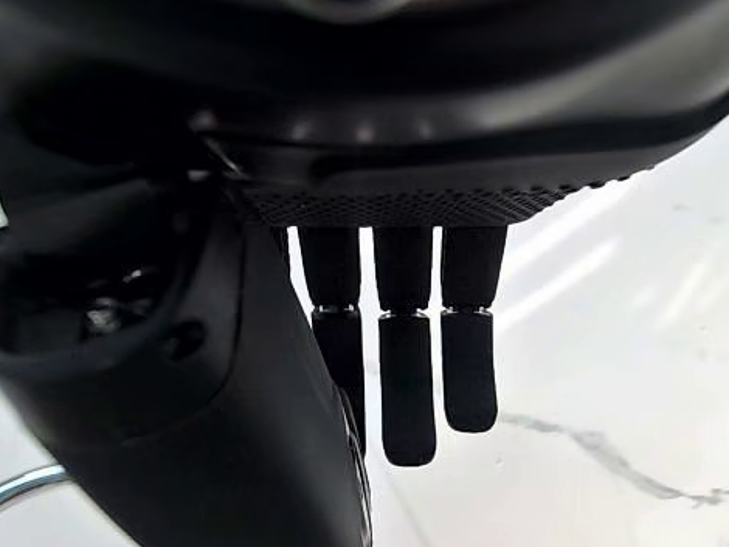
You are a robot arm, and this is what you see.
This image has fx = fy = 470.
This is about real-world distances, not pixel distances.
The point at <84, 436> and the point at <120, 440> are 0.3 centimeters apart.
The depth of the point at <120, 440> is 5.1 centimeters.
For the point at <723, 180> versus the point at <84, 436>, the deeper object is the point at <723, 180>.
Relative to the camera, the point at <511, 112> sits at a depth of 5.4 centimeters.
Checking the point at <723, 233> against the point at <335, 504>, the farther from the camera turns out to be the point at <723, 233>.
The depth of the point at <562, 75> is 5.1 centimeters.
